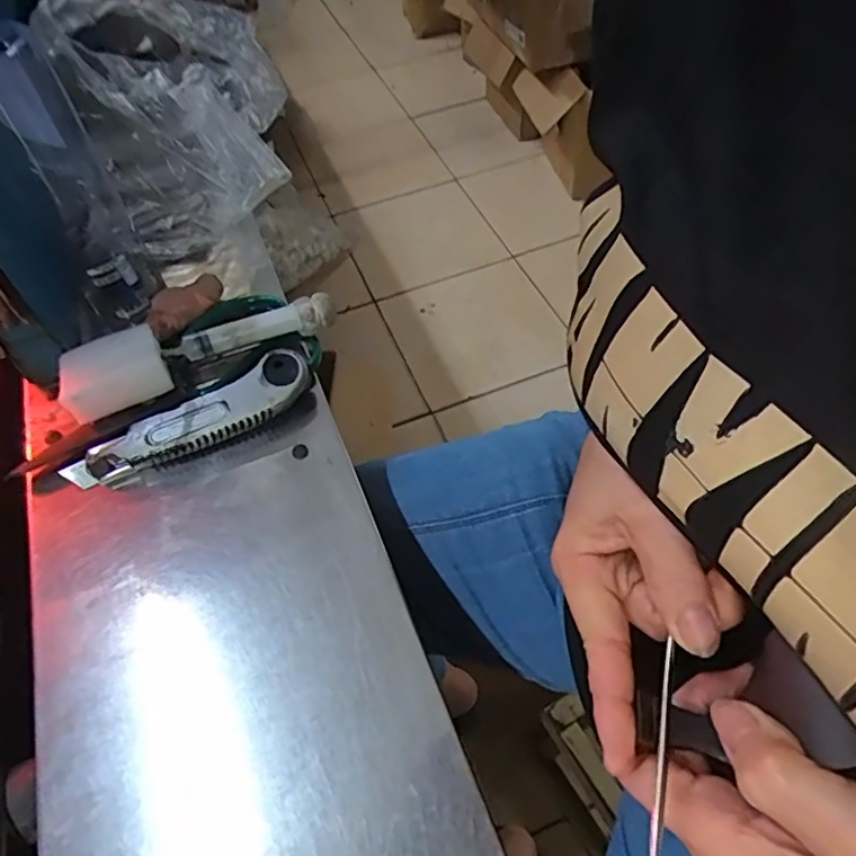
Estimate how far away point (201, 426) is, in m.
0.398
